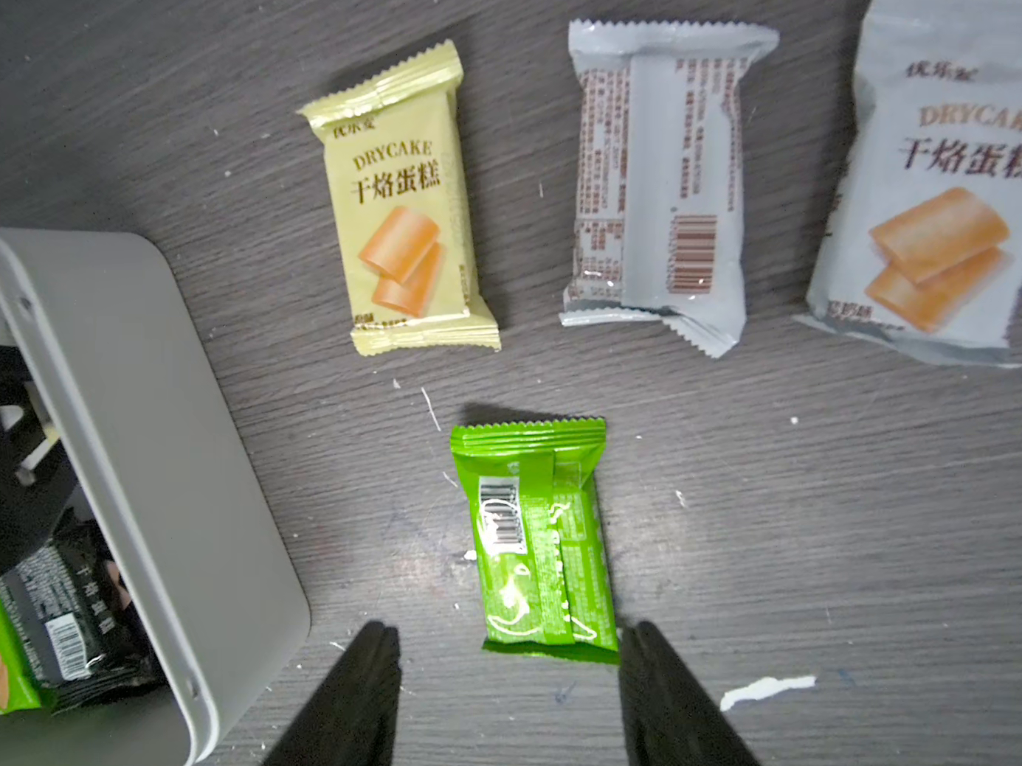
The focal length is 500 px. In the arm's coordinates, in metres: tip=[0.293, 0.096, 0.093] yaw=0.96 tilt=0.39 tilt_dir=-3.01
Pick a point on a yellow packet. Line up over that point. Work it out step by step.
Yellow packet: at (384, 126)
Spot straight below the gripper: (587, 483)
Offset right in the picture ≈ -0.066 m
Offset up in the picture ≈ 0.106 m
Picture right, in the arm's axes = (cos(yaw), sin(yaw)) = (cos(0.96), sin(0.96)) = (0.574, 0.819)
Picture up, in the arm's axes = (-sin(yaw), cos(yaw)) = (-0.819, 0.574)
Move = offset right × picture right + offset up × picture up = -0.066 × (0.574, 0.819) + 0.106 × (-0.819, 0.574) = (-0.125, 0.007) m
Target = tip + move = (0.293, 0.096) + (-0.125, 0.007) = (0.168, 0.103) m
Length of the move = √((-0.125)² + 0.007²) = 0.125 m
Lined up to begin with (within 0.02 m)? 0.125 ≥ 0.02, so no
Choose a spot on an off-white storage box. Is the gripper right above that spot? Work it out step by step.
Off-white storage box: at (79, 292)
Spot straight below the gripper: (587, 483)
Offset right in the picture ≈ -0.168 m
Offset up in the picture ≈ 0.057 m
Picture right, in the arm's axes = (cos(yaw), sin(yaw)) = (cos(0.96), sin(0.96)) = (0.574, 0.819)
Picture up, in the arm's axes = (-sin(yaw), cos(yaw)) = (-0.819, 0.574)
Move = offset right × picture right + offset up × picture up = -0.168 × (0.574, 0.819) + 0.057 × (-0.819, 0.574) = (-0.143, -0.105) m
Target = tip + move = (0.293, 0.096) + (-0.143, -0.105) = (0.150, -0.009) m
Length of the move = √((-0.143)² + (-0.105)²) = 0.177 m
Lined up (within 0.02 m)? 0.177 ≥ 0.02, so no
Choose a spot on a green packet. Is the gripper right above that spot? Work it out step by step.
Green packet: at (522, 464)
Spot straight below the gripper: (587, 483)
Offset right in the picture ≈ -0.023 m
Offset up in the picture ≈ 0.003 m
Picture right, in the arm's axes = (cos(yaw), sin(yaw)) = (cos(0.96), sin(0.96)) = (0.574, 0.819)
Picture up, in the arm's axes = (-sin(yaw), cos(yaw)) = (-0.819, 0.574)
Move = offset right × picture right + offset up × picture up = -0.023 × (0.574, 0.819) + 0.003 × (-0.819, 0.574) = (-0.016, -0.017) m
Target = tip + move = (0.293, 0.096) + (-0.016, -0.017) = (0.277, 0.079) m
Length of the move = √((-0.016)² + (-0.017)²) = 0.023 m
Lined up (within 0.02 m)? 0.023 ≥ 0.02, so no
